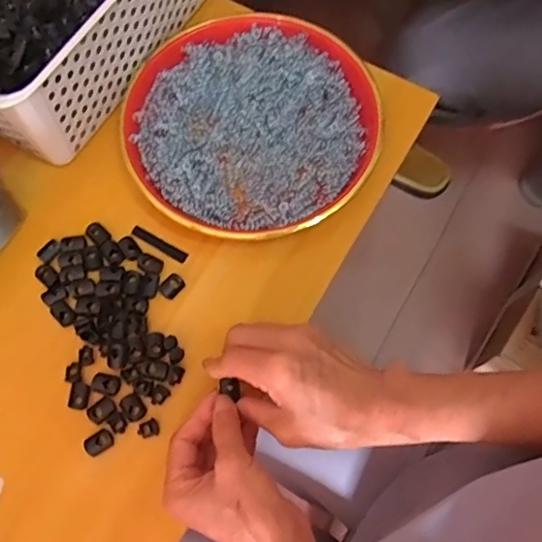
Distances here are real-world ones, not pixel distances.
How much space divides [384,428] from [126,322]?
21.4cm

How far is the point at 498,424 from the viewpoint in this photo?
339 millimetres

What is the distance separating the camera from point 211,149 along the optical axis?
1.567 feet

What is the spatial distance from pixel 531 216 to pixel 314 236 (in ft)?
2.308

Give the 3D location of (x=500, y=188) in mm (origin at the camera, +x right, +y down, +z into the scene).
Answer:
(424, -152, 1030)

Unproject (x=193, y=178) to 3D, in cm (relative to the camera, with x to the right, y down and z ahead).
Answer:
(-6.5, -7.8, 46.7)

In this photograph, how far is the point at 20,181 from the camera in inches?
19.07

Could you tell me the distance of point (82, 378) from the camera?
424 millimetres

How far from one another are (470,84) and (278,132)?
13.29 inches

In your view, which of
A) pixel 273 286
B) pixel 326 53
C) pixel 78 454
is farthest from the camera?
pixel 326 53

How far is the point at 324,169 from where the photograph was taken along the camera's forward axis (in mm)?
471

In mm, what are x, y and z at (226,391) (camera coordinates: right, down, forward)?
(-32, 85, 391)

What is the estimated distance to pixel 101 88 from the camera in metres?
0.467

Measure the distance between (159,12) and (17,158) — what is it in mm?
179

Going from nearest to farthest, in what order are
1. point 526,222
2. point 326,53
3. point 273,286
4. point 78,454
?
point 78,454 → point 273,286 → point 326,53 → point 526,222

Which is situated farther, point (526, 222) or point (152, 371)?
point (526, 222)

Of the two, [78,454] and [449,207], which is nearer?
[78,454]

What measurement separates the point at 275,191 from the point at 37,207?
20.6cm

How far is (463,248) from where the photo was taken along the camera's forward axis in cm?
99.7

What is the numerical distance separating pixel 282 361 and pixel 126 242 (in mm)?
196

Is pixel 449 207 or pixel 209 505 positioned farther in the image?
pixel 449 207

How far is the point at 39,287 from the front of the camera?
1.473 ft

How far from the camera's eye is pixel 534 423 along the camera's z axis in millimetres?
333
